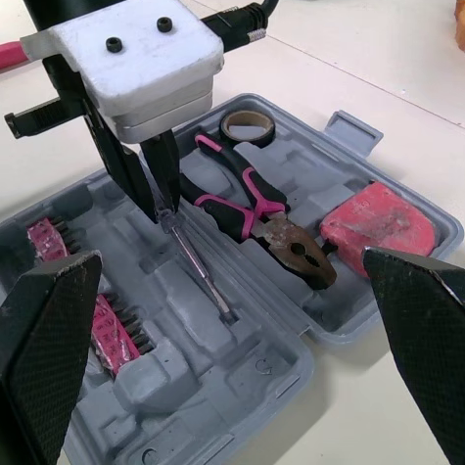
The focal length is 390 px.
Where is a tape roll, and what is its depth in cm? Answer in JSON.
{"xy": [244, 124], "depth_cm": 31.3}
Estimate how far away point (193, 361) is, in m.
0.202
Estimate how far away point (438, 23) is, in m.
0.404
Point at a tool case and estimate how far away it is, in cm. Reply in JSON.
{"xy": [190, 400], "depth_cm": 19.1}
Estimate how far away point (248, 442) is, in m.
0.184
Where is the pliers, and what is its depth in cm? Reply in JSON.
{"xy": [263, 222], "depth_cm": 24.8}
